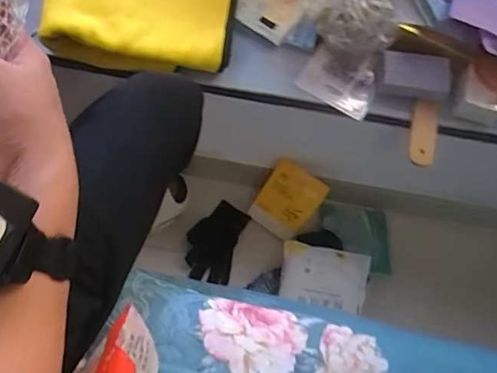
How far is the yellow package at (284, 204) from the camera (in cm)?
99.3
